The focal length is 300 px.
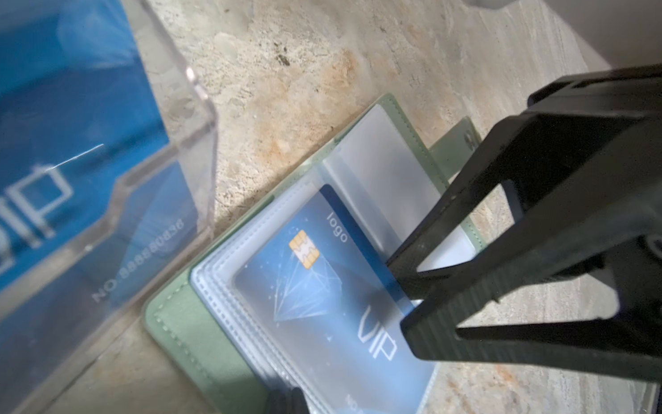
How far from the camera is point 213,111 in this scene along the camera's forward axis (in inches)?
4.28

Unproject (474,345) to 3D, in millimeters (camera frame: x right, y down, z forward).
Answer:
(44, 41, 99)

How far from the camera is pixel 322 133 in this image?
142 mm

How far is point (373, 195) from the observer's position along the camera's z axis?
145 mm

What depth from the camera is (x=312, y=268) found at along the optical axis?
104 mm

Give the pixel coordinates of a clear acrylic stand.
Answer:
(169, 134)

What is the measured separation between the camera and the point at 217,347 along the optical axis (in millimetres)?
82

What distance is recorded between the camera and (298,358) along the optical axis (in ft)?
0.303

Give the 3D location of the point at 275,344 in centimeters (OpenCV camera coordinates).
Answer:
(-1.8, 4.0, 8.9)

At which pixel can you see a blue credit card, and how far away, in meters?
(312, 319), 0.098 meters

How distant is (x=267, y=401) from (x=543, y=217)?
0.298 feet

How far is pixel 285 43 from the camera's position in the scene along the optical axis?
14.3 centimetres

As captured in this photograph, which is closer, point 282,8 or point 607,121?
point 607,121

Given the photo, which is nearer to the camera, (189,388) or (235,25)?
(189,388)

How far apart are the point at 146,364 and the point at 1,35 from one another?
2.90 inches

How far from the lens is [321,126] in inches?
5.65

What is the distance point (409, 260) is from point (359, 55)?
11.3 cm

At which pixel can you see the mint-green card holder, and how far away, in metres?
(205, 342), 0.080 metres

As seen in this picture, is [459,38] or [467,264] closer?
[467,264]

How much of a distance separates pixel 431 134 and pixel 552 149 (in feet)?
0.289
